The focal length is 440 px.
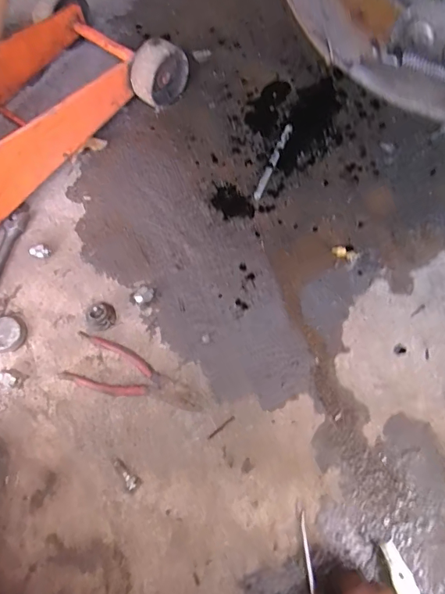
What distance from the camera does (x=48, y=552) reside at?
0.508m

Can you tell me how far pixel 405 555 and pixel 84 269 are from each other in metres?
0.556

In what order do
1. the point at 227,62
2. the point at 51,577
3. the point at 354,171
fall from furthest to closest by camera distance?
the point at 227,62
the point at 354,171
the point at 51,577

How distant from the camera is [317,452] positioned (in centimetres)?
55.1

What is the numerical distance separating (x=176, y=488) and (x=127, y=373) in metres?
0.159

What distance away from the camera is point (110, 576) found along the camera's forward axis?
19.81 inches

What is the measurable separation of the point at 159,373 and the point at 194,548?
8.33 inches

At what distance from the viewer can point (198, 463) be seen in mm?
550

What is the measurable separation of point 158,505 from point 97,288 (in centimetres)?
30.3

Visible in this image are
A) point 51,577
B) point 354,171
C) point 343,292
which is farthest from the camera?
point 354,171

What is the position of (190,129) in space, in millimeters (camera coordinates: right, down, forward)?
(-53, -280, 732)

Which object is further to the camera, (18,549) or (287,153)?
(287,153)

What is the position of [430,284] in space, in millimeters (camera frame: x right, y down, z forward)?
(292, -18, 615)

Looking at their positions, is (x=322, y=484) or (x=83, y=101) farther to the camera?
(x=83, y=101)

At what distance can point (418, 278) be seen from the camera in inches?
24.36

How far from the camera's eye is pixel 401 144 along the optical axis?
2.273 feet

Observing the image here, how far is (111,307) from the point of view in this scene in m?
0.614

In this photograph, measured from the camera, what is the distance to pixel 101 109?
0.685m

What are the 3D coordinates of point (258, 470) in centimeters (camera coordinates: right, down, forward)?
(4.5, 21.4, 54.2)

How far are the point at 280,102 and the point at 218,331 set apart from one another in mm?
411

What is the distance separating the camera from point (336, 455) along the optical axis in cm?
54.8

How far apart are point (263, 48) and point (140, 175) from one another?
0.340m

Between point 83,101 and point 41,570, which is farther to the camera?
point 83,101
